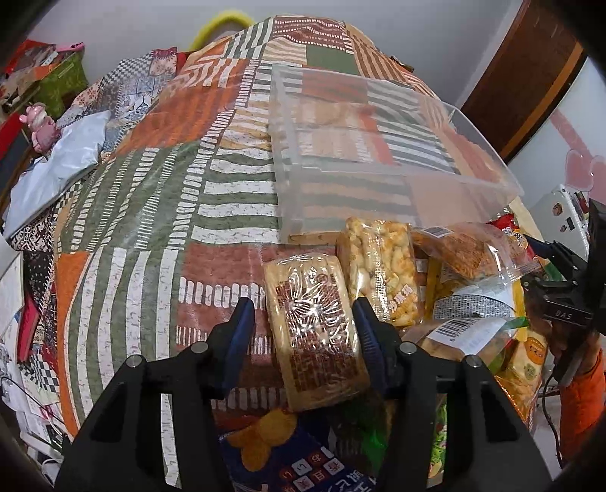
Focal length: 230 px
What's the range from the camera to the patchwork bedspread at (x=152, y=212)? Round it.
16 centimetres

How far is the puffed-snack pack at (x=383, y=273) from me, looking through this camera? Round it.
13 centimetres

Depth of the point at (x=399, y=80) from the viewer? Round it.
38 centimetres

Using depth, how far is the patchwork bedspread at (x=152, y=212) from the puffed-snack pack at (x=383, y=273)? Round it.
18 centimetres

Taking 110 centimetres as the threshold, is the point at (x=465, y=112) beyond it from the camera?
yes

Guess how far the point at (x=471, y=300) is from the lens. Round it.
12 centimetres

